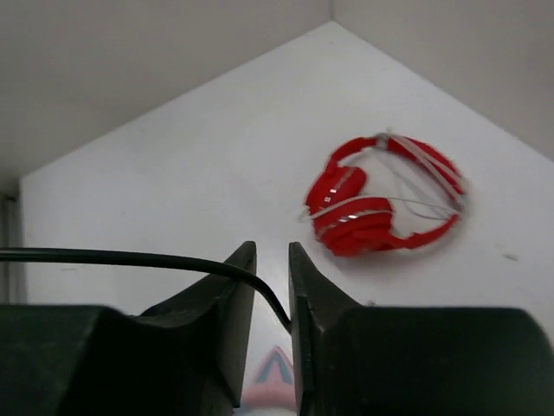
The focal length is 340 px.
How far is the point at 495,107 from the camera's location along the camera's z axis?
1.538ft

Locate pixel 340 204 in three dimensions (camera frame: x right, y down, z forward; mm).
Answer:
(61, -1, 371)

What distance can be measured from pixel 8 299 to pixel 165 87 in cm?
43.3

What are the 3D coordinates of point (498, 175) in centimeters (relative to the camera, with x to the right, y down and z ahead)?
(27.8, -3.9, 43.7)

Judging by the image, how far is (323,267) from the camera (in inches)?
4.31

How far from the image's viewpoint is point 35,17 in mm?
489

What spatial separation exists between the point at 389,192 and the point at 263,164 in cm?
19.4

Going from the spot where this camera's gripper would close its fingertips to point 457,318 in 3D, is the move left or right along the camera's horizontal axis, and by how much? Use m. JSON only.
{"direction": "right", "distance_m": 0.023}

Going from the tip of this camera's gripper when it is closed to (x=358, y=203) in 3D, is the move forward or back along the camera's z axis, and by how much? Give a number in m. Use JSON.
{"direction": "forward", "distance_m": 0.215}

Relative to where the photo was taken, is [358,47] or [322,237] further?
[358,47]

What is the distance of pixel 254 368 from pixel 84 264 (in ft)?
0.973

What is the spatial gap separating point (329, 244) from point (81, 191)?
0.445 metres

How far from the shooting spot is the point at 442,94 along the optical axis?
53.7 cm

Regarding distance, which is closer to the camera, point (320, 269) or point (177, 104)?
point (320, 269)

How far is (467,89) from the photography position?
496mm

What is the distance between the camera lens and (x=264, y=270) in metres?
0.425

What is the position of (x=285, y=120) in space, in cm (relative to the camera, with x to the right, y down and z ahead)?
(0.1, -14.4, 57.5)

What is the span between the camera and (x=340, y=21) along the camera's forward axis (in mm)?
701

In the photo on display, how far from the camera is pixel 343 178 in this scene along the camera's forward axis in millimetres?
385

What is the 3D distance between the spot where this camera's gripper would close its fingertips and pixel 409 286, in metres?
0.283

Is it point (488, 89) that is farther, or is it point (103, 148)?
point (103, 148)

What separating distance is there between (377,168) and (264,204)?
0.549 ft

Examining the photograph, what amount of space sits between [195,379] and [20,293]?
0.551 metres

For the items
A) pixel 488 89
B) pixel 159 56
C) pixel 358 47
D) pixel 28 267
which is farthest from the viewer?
pixel 358 47

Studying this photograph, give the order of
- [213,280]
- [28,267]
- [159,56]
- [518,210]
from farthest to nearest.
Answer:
[159,56] > [28,267] > [518,210] > [213,280]

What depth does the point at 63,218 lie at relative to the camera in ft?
1.789

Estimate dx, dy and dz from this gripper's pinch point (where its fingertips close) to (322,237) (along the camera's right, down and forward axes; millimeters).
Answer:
(48, 17, 233)
